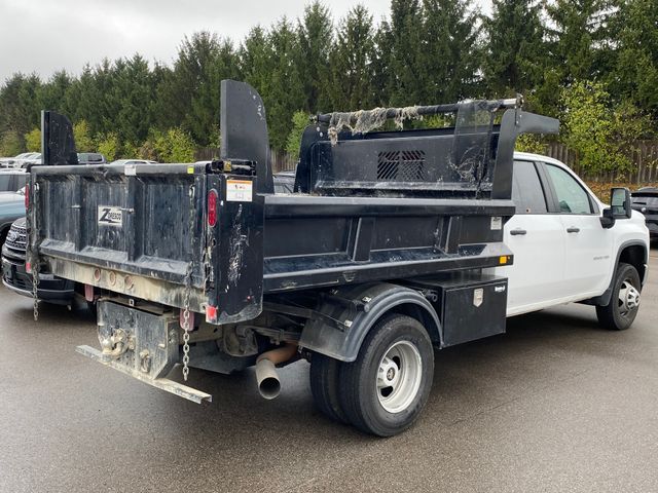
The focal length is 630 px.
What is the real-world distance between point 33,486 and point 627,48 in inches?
1056

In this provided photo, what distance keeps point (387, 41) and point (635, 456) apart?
106 feet

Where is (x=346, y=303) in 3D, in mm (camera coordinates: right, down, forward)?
(115, 364, 3996)

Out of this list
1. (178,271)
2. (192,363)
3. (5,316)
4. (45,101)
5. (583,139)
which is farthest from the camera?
(45,101)

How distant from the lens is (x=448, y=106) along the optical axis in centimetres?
552

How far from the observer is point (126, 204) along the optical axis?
3865 millimetres

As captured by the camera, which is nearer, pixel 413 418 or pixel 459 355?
pixel 413 418

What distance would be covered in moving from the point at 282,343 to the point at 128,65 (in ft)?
163

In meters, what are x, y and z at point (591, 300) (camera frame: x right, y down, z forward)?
(3.04, 0.62, 7.25)

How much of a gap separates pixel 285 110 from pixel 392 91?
231 inches

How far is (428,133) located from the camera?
5.86m

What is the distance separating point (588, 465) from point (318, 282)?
206 cm

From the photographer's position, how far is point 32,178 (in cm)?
478

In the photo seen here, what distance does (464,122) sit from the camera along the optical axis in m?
5.40

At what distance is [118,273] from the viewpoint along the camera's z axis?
400 centimetres

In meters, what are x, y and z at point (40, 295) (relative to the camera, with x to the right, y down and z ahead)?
(-3.28, 0.56, 7.14)

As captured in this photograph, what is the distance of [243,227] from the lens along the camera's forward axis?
3.28 metres

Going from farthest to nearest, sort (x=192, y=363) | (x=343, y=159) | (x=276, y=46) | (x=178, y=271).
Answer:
1. (x=276, y=46)
2. (x=343, y=159)
3. (x=192, y=363)
4. (x=178, y=271)

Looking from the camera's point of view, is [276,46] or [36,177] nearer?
[36,177]

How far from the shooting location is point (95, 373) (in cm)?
554

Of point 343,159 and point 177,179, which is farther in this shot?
point 343,159

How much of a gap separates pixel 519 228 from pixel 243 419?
2930 mm

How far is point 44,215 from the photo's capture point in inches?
186
